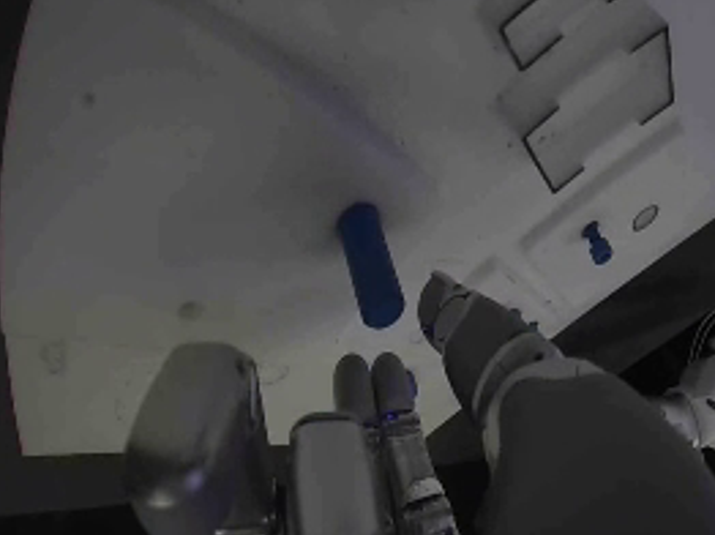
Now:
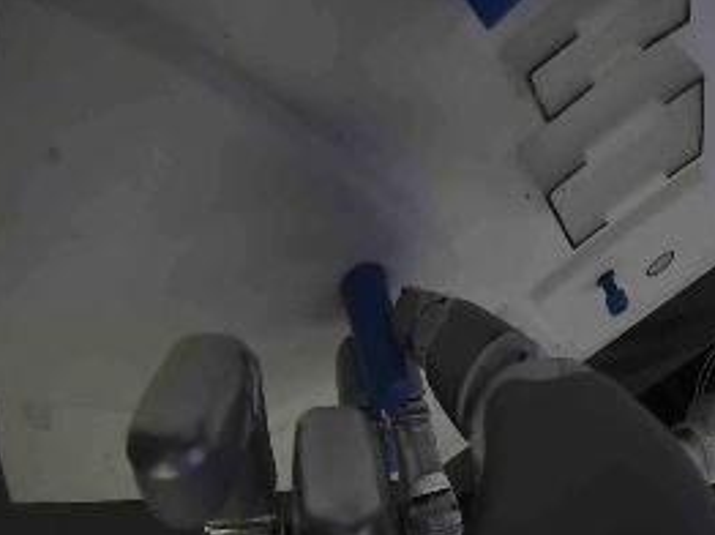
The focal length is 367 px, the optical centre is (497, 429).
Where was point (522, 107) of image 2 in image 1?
[499, 60]
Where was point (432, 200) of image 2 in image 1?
[420, 146]
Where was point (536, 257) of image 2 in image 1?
[521, 207]
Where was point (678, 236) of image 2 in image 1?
[661, 190]
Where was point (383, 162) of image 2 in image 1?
[375, 110]
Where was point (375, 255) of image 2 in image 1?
[368, 196]
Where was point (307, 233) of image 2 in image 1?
[307, 176]
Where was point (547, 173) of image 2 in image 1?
[524, 119]
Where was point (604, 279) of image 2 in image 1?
[588, 230]
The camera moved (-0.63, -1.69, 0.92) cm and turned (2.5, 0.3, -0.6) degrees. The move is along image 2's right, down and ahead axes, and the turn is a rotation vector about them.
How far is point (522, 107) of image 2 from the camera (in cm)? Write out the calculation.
In image 1: (499, 60)
Lens distortion: too large to triangulate
Depth by eye ≈ 9.2 cm
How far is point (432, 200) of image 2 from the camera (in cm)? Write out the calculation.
In image 1: (420, 146)
Lens distortion: too large to triangulate
Depth by eye ≈ 10.8 cm
